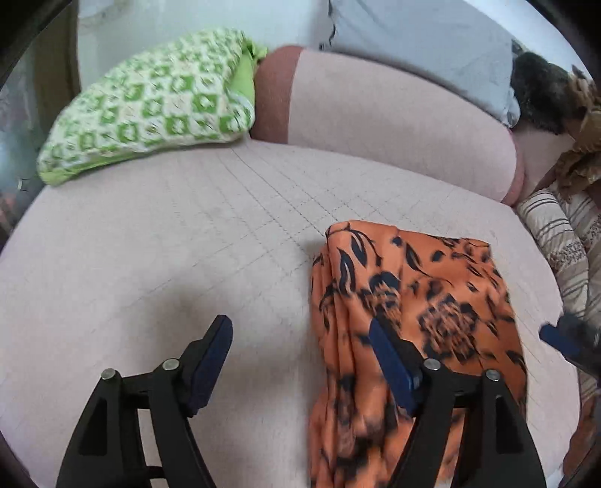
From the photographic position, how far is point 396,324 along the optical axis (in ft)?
0.52

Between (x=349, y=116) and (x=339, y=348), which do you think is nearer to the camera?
(x=339, y=348)

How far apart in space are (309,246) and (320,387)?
0.490ft

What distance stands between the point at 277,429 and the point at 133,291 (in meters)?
0.19

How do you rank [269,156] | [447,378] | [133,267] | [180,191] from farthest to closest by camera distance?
[269,156] → [180,191] → [133,267] → [447,378]

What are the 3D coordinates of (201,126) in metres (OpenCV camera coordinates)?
(-0.168, -0.226, 0.322)

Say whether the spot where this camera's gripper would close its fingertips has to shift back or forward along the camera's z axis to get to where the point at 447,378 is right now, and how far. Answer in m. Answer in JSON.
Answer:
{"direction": "back", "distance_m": 0.070}

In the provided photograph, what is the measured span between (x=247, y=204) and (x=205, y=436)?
0.26 metres

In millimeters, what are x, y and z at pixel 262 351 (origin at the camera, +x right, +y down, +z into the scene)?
(-31, 78, 181)

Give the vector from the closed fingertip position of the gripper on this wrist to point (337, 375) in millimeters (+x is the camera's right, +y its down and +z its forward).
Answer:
(27, 46, 14)

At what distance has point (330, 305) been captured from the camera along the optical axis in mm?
179

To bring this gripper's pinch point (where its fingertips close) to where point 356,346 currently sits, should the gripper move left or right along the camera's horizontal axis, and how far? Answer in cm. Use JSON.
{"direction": "right", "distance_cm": 3.9}

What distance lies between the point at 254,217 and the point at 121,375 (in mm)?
229

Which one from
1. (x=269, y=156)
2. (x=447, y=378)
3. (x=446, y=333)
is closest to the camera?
(x=447, y=378)

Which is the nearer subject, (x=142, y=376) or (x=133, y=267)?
(x=142, y=376)

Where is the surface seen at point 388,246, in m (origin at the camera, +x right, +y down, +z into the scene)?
(0.081, -0.011, 0.197)

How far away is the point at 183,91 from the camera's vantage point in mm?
275

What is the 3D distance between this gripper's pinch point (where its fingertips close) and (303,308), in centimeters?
8.1

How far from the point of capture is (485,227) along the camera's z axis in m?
0.35

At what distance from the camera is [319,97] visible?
0.38 metres

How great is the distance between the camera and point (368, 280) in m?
0.18

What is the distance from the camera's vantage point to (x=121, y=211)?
0.26 m

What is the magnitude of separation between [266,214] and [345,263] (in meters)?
0.14

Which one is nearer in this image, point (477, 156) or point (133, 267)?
point (133, 267)

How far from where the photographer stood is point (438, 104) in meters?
0.37

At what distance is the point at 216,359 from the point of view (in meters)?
0.09

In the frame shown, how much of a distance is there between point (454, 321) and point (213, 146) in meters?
0.46
